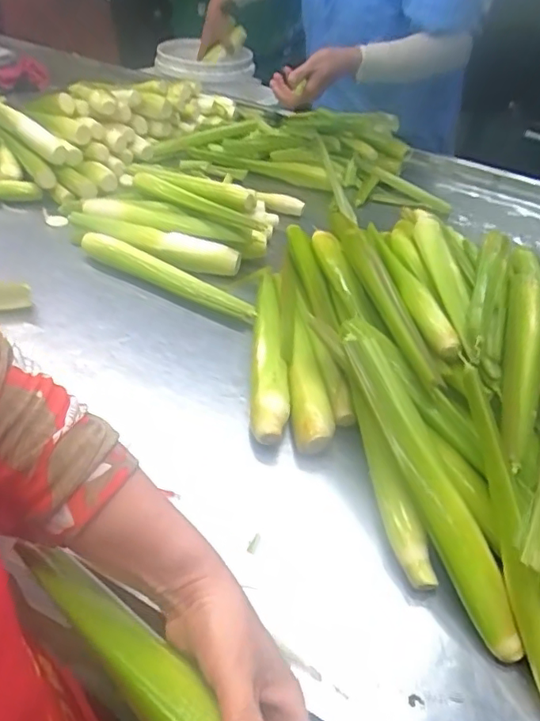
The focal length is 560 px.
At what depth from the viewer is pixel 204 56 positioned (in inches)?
59.18

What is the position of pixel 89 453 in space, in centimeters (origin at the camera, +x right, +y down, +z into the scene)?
(-11.3, 5.9, 35.0)

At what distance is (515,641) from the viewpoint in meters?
0.436

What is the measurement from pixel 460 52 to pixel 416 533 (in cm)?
114.0

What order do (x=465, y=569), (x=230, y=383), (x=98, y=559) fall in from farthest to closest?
(x=230, y=383)
(x=465, y=569)
(x=98, y=559)

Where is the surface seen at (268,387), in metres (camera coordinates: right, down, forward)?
(-0.002, 0.029, 0.610)

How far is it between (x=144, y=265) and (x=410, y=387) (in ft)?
1.398

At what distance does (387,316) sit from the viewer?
2.061 feet

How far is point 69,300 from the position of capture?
0.763 m

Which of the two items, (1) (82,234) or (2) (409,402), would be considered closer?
(2) (409,402)

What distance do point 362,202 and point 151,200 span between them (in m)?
0.407

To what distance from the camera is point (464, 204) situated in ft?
3.891

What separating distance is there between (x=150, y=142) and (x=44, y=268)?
441 millimetres

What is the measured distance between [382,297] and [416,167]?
64.6cm

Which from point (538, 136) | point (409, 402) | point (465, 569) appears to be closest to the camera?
point (465, 569)

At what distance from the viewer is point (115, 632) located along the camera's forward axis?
0.346 m

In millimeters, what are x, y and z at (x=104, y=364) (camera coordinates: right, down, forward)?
(-205, 4, 689)

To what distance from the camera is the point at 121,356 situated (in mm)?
690

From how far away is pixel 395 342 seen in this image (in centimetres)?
61.0

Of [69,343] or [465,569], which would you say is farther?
[69,343]

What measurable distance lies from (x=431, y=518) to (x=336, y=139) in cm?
85.4

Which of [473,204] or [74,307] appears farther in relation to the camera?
[473,204]

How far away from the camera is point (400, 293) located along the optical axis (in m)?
0.672
